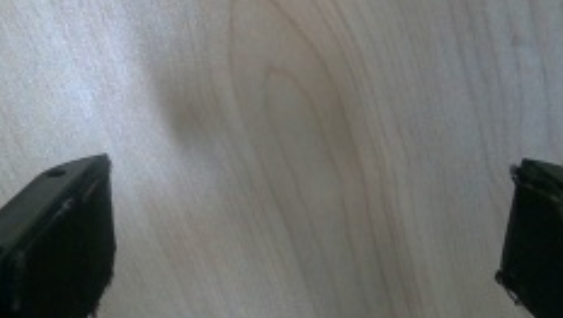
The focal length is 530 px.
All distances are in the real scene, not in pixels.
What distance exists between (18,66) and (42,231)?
7.8 cm

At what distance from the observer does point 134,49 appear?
132mm

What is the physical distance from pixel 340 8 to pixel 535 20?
0.049 m

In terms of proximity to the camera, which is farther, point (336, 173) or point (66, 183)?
point (336, 173)

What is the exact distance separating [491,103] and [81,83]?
0.107 meters

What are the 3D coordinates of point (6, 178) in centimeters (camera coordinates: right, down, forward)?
(-7.5, 0.5, 13.9)

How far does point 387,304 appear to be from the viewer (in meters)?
0.157

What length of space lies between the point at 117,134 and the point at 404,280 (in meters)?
0.091

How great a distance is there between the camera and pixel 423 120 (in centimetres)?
14.2

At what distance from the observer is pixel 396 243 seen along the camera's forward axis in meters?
0.152

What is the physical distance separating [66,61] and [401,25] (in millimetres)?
85

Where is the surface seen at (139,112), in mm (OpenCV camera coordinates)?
(-37, -12, 137)

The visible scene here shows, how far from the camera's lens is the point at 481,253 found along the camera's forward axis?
15.5cm

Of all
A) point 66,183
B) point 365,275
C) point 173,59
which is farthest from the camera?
point 365,275

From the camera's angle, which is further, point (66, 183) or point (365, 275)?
point (365, 275)

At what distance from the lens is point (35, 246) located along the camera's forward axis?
0.068m

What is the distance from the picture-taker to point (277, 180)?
144 millimetres

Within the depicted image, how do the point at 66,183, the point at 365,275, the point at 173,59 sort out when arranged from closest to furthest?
the point at 66,183 < the point at 173,59 < the point at 365,275

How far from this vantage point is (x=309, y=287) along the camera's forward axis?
0.154m

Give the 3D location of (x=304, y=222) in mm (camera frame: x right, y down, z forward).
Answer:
(6, 18, 148)

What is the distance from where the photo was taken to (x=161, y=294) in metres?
0.152

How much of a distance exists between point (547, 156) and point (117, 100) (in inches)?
4.60
